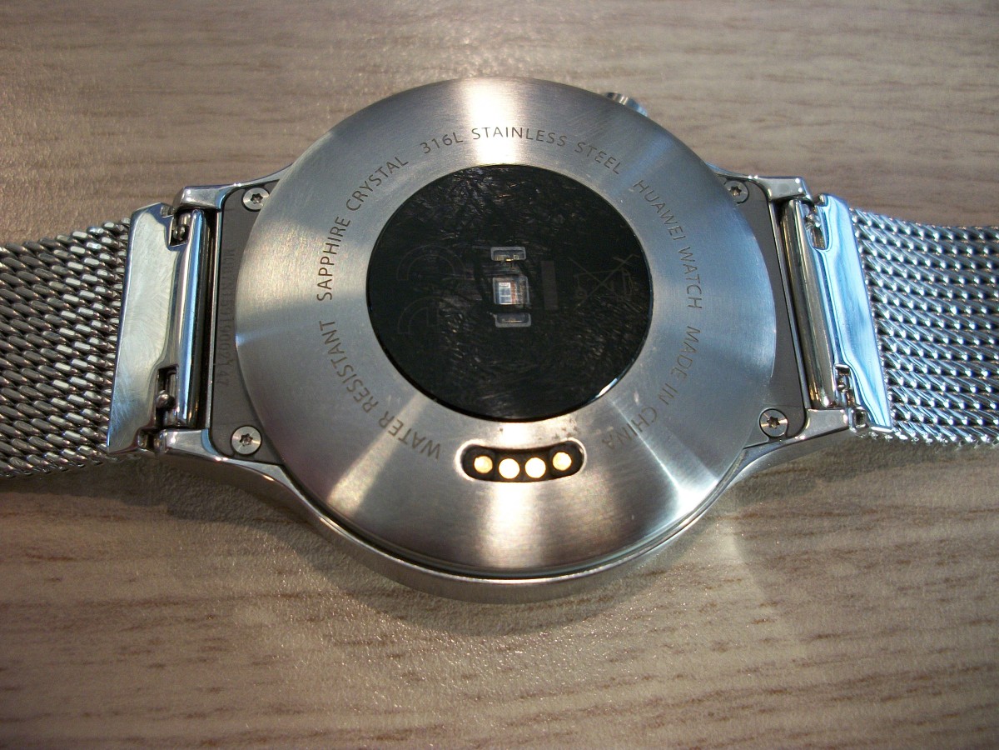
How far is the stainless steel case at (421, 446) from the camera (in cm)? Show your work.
Opposite edges: (236, 328), (775, 328)
True span ~ 4.2 cm
Apparent span = 775 - 236 = 539 px
Focal length ~ 1010 px
Distance = focal length * true span / apparent span = 1010 * 4.2 / 539 = 7.9 cm
